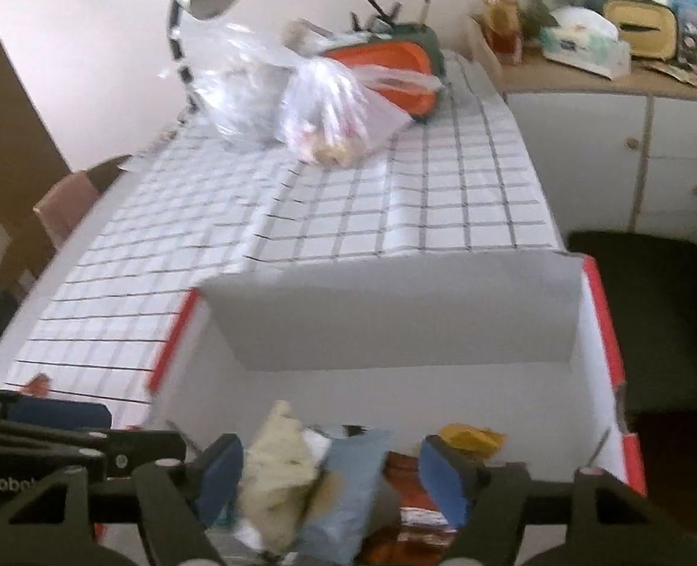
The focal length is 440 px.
**How far does the spot at pixel [516, 99] sit from the spot at pixel [0, 134] (centimeters)? Reply in plain English.**
Measured point to point, the spot at pixel [0, 134] and the spot at pixel [516, 99] are 246.5 cm apart.

**Could you check which is nearer to the camera, the spot at pixel [575, 206] or the spot at pixel [410, 233]? Reply in plain English.**
In the comparison between the spot at pixel [575, 206] and the spot at pixel [410, 233], the closer to the camera is the spot at pixel [410, 233].

**the depth at the spot at pixel [389, 247] (centimeters)? Reply in plain English.**
The range from the camera to the spot at pixel [389, 247] is 45.0 cm.

**Depth to the spot at pixel [0, 134], please. [centimeters] Reply in plain English.**
The spot at pixel [0, 134] is at a depth of 176.3 cm.

